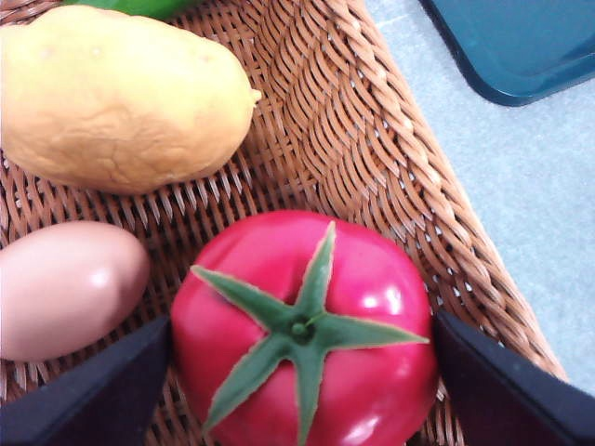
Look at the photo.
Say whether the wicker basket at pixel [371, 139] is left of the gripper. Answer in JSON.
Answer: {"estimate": false}
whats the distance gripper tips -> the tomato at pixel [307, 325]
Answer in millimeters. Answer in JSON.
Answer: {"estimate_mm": 16}
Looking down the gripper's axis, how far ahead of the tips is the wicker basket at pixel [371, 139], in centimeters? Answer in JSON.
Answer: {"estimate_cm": 5.0}
